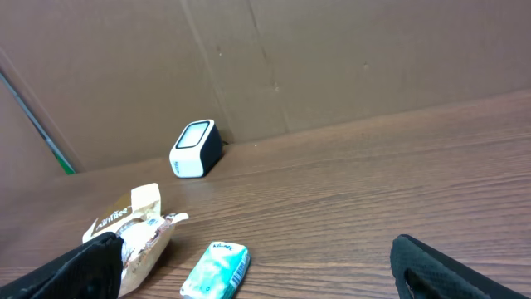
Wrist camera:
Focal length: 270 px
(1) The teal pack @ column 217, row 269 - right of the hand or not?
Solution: No.
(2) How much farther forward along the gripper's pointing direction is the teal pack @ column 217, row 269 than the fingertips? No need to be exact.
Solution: Approx. 145 mm.
